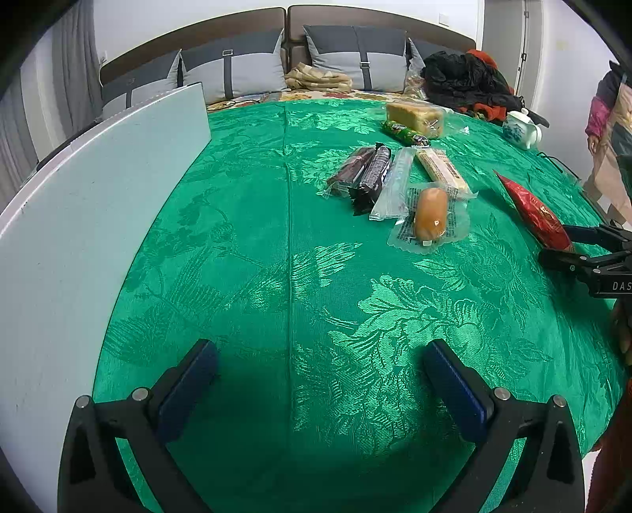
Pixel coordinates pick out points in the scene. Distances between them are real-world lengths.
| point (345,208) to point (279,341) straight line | 4.5 inches |
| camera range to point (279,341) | 4.6 inches |
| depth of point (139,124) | 5.4 inches |
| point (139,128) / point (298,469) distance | 10.2 inches |
